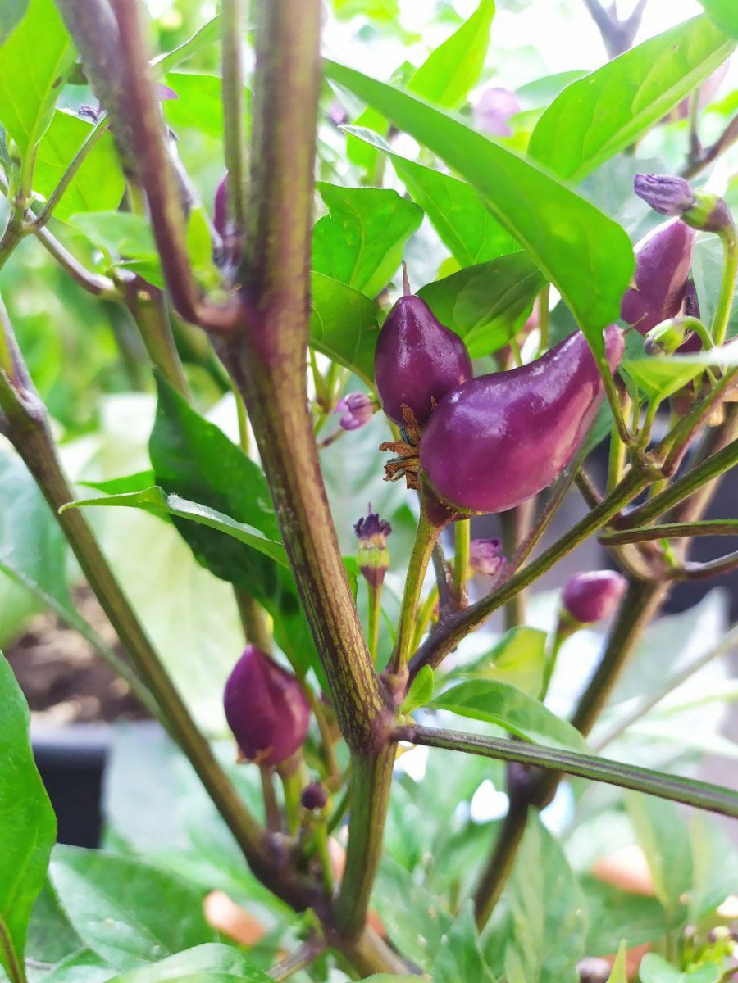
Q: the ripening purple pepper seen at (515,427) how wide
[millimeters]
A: 18 millimeters
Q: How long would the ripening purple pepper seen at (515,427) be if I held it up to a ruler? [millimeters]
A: 34 millimeters
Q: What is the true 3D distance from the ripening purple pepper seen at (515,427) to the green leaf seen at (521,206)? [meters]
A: 0.030 meters
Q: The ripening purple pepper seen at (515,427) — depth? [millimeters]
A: 163 millimeters
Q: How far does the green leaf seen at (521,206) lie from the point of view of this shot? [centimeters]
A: 15.5 centimeters
